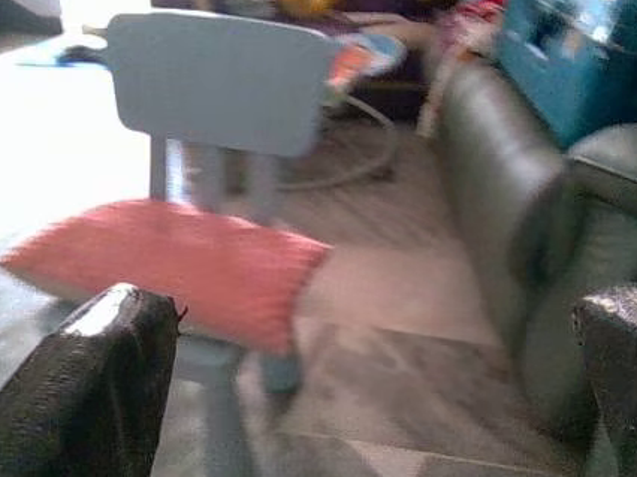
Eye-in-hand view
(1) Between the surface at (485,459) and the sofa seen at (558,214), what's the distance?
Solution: The distance is about 425 mm.
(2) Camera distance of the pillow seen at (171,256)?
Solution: Around 859 mm.
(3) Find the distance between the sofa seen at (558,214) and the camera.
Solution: About 875 mm from the camera.
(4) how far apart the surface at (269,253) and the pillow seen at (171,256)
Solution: Best guess: 138 mm.
